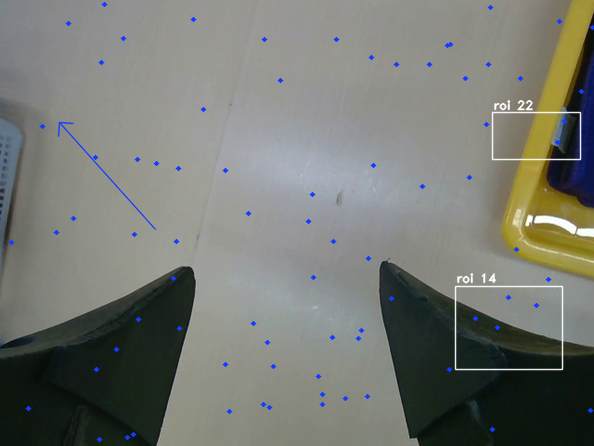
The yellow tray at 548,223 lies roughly 197 millimeters from the fingertips.
